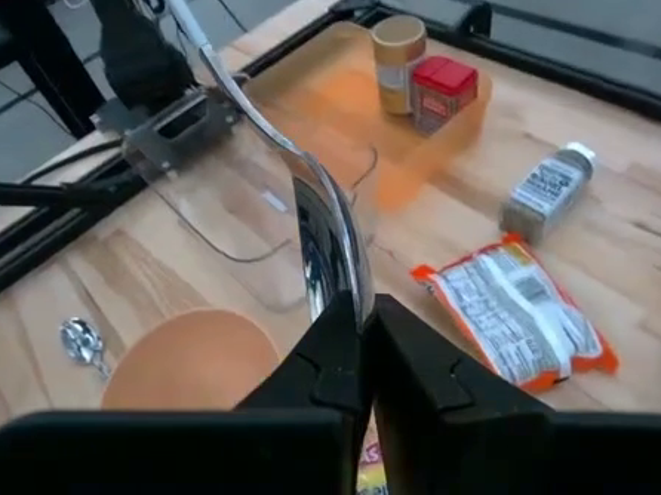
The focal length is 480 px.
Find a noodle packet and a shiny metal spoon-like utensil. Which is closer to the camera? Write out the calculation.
Noodle packet: at (537, 341), depth ≈ 37.5 cm
Shiny metal spoon-like utensil: at (83, 344), depth ≈ 49.2 cm
Comparison: 37.5 < 49.2
Answer: noodle packet
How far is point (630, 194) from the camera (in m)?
0.48
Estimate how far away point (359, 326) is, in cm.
8.7
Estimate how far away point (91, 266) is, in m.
0.57
